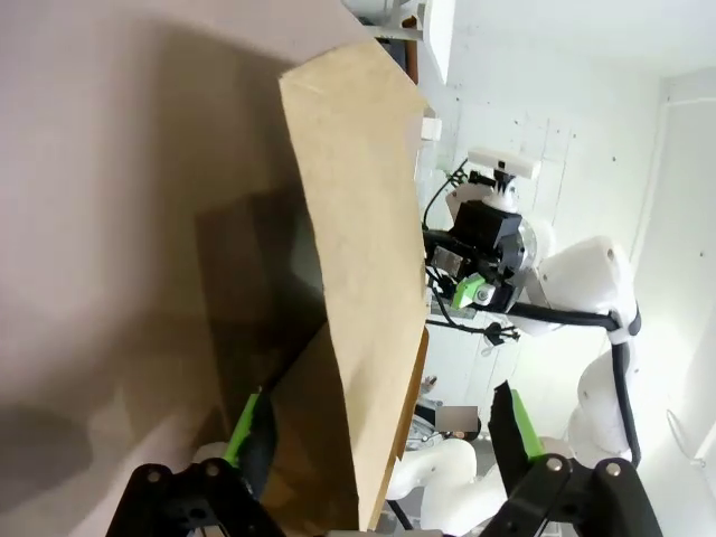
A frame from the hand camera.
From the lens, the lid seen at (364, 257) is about 0.15 m away.
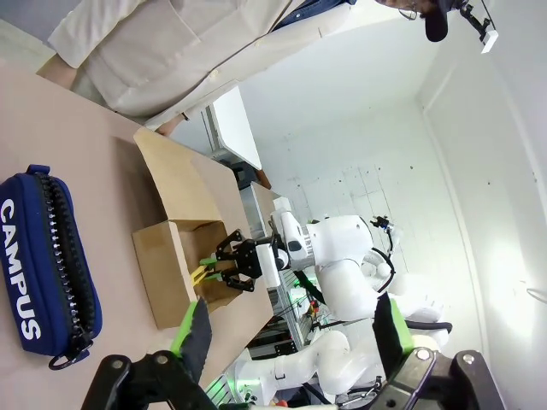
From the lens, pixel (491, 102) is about 1.76 m away.
